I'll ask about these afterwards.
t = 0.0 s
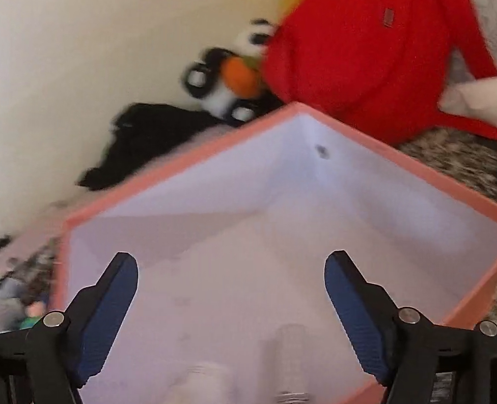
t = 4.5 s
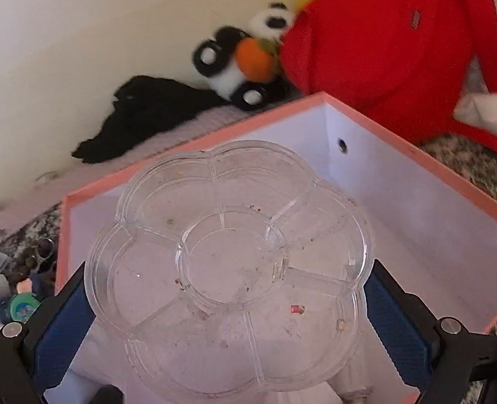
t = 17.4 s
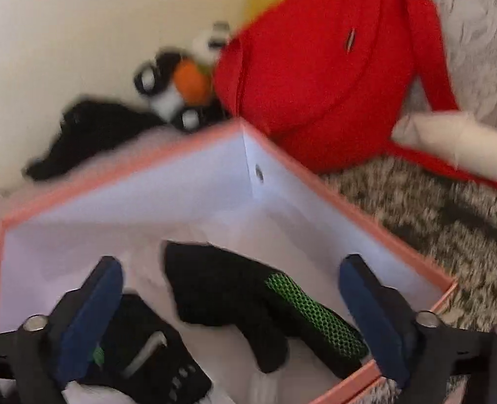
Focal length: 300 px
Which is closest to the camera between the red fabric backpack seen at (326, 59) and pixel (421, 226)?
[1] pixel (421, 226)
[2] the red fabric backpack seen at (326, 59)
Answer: 1
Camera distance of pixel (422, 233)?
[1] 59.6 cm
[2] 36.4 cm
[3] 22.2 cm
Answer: 2
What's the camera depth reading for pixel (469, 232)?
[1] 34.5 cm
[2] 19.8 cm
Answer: 1
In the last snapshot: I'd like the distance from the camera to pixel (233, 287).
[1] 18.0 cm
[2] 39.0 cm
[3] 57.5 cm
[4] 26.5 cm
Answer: 4
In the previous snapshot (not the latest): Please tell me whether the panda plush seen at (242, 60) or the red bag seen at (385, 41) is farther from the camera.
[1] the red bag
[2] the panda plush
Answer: 2
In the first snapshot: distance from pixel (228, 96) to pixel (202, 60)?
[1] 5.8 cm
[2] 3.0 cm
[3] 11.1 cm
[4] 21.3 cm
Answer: 3
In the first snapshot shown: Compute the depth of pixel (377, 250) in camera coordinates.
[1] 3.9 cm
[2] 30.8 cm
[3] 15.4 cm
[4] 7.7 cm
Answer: 2
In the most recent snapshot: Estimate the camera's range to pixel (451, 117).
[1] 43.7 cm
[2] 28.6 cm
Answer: 1
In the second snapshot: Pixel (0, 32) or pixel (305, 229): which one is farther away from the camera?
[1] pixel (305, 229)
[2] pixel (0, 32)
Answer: 2
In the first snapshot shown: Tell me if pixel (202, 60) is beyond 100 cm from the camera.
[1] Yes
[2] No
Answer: 2
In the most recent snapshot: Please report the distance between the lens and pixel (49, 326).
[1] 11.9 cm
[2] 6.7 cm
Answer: 2
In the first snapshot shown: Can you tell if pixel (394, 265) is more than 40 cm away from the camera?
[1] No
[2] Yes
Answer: 1
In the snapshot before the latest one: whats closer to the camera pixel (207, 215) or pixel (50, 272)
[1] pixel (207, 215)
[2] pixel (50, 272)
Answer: 1
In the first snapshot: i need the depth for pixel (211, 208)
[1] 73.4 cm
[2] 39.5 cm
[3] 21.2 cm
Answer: 2
